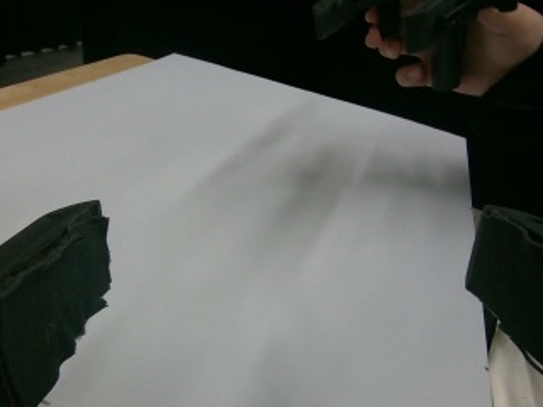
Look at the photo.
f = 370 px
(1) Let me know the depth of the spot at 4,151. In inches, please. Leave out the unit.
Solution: 13.0
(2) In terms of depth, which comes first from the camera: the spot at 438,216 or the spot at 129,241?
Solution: spot at 129,241
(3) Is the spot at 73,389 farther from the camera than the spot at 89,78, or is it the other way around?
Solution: spot at 89,78
